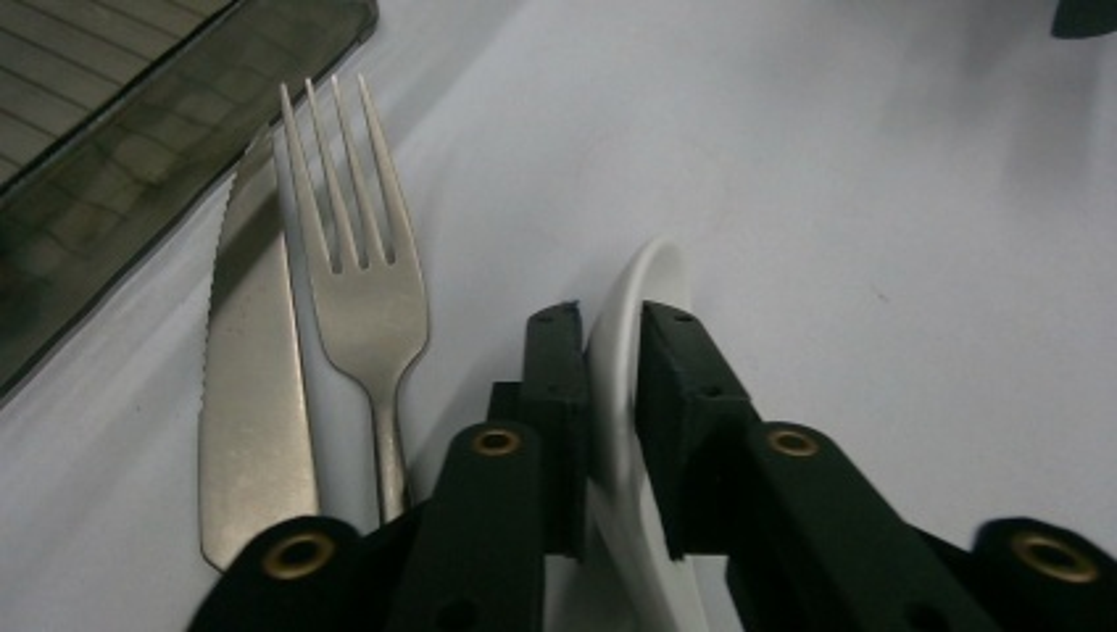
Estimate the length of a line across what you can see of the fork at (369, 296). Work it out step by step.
True span ~ 2.3 cm
Endpoints: (314, 307), (423, 287)
Apparent span = sqrt((423 - 314)**2 + (307 - 287)**2) = 111 px
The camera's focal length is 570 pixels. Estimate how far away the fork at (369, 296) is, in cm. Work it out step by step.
Depth = focal length * true span / apparent span = 570 * 2.3 / 111 = 11.8 cm
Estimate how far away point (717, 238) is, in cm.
13.9
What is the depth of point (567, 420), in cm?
7.4
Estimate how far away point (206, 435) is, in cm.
10.9
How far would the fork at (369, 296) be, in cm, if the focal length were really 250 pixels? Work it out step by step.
Depth = focal length * true span / apparent span = 250 * 2.3 / 111 = 5.2 cm
